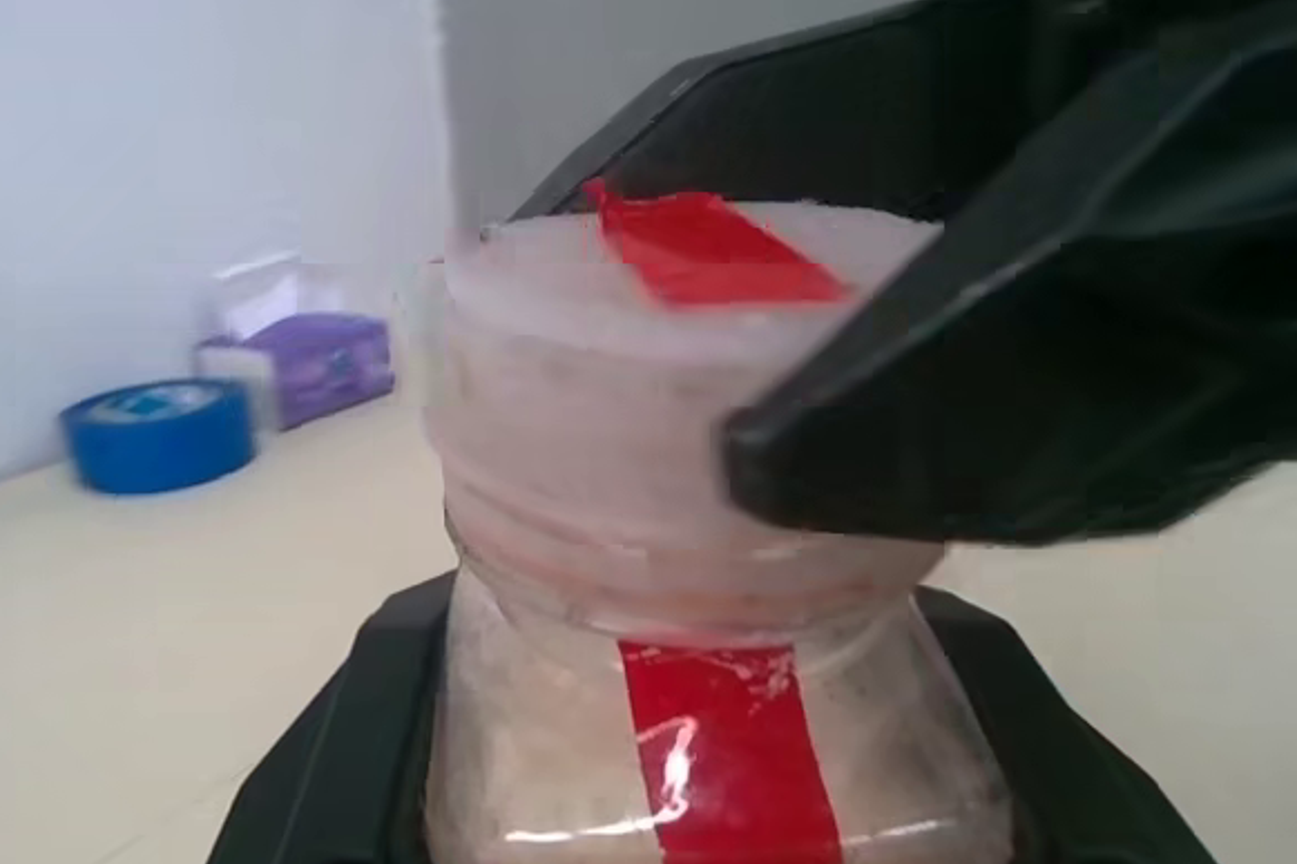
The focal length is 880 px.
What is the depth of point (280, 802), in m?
0.062
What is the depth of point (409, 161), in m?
0.780
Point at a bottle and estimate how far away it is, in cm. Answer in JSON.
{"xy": [717, 802], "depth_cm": 5.7}
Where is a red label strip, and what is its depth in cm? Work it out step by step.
Pixel: (748, 836)
Edge pixels: (665, 853), (837, 828)
Size in the image = √((837 - 665)² + (853 - 828)²) = 174 px
Actual size ≈ 1.1 cm
Depth = focal length · actual size / size in the image = 880 · 1.1 / 174 = 5.6 cm
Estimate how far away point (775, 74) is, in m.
0.082
